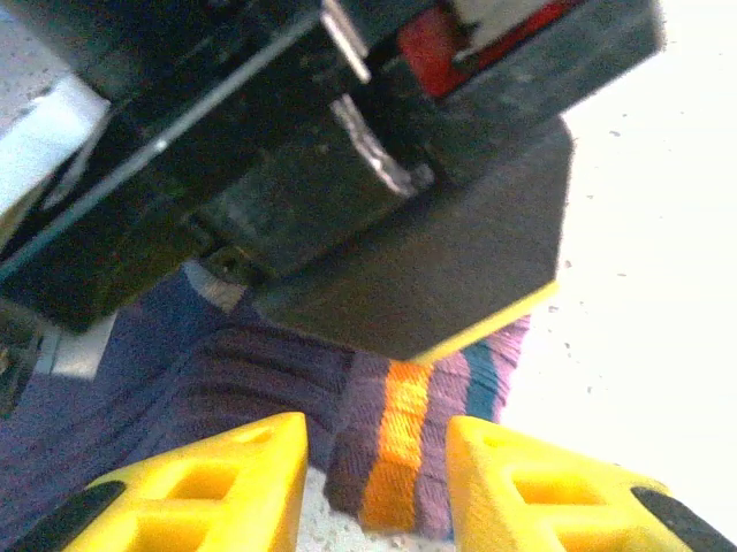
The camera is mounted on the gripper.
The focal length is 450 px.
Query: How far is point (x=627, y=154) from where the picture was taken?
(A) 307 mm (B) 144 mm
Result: (B) 144 mm
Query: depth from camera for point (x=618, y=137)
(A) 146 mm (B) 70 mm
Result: (A) 146 mm
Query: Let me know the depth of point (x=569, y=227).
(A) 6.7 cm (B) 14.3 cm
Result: (B) 14.3 cm
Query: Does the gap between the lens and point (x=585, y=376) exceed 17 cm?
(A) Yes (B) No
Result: (B) No
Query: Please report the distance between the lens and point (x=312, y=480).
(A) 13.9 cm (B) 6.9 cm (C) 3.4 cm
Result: (A) 13.9 cm
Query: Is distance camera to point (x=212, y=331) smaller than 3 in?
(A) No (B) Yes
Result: (A) No
